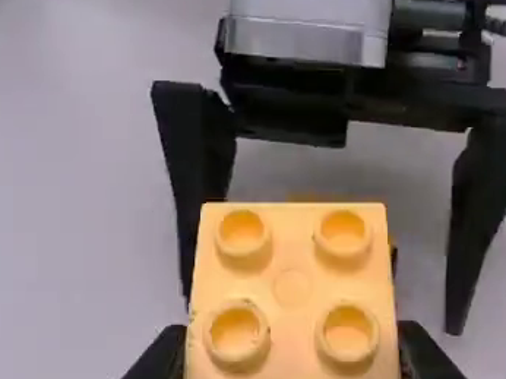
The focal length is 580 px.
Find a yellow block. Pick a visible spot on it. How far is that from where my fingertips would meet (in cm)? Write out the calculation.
Where the fingertips would meet: at (299, 356), depth ≈ 9.5 cm
Yellow block: at (291, 376), depth ≈ 8.3 cm
Forward = object depth − fingertip depth = 8.3 − 9.5 = -1.2 cm
Right of the fingertips ≈ -0.1 cm
Down from the fingertips ≈ -0.1 cm
Total distance = √(forward² + right² + down²) = √((-1.2)² + (-0.1)² + (-0.1)²) = 1.2 cm
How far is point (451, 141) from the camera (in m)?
0.307
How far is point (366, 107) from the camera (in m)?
0.204
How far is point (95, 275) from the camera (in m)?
0.246
